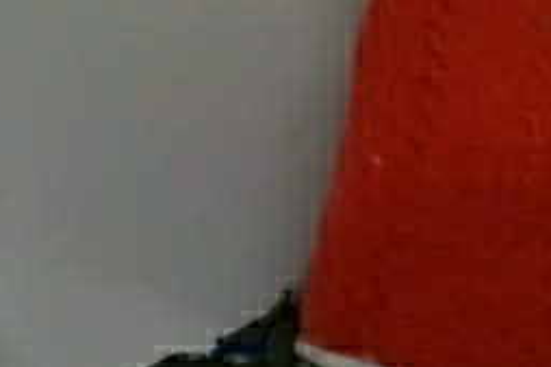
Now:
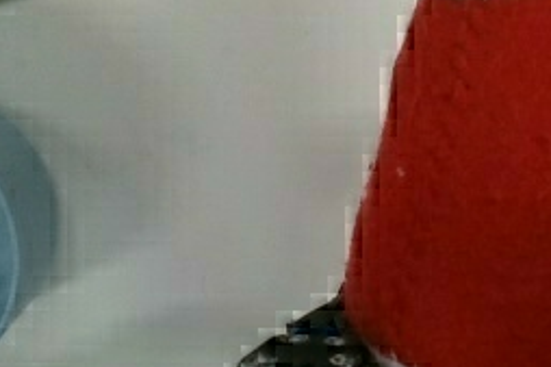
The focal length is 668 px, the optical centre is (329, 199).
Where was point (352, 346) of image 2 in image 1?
on the gripper
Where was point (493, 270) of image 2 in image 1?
moved
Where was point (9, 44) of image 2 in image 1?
out of view
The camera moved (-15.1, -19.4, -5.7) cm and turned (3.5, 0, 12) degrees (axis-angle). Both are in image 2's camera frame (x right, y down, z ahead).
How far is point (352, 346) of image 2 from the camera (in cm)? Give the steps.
Same point in image 1: it moves with the camera, so can't triangulate
Depth by eye ≈ 13.3 cm
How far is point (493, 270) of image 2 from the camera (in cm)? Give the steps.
Same point in image 1: it moved, so can't triangulate
Depth by eye ≈ 14.3 cm
